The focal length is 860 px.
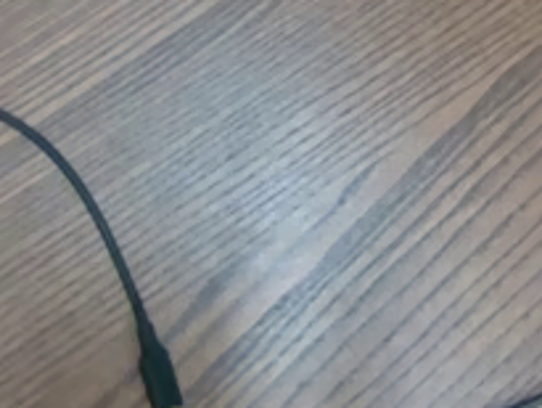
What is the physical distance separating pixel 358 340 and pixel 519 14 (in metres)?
0.17

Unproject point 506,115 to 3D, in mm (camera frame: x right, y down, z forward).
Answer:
(106, -40, 378)

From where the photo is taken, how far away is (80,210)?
1.192 ft

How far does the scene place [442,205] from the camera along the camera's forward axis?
1.216ft

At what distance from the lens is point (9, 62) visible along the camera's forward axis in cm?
37.0

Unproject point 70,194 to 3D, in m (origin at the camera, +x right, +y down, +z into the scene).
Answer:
(-0.081, -0.005, 0.364)

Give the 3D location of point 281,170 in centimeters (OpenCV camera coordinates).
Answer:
(0.5, -1.5, 36.9)

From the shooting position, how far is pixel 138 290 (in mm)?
360

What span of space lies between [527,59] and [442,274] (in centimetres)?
10.6

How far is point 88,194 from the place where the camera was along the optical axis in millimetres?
363

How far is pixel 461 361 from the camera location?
362 millimetres

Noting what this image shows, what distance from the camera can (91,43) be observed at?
1.223ft

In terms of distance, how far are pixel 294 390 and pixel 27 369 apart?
105mm

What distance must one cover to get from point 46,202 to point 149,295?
57 millimetres

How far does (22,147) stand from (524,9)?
23.0 centimetres

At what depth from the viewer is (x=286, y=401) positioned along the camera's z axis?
0.36 meters

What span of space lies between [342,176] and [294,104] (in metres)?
0.04

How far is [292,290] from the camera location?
0.36 meters
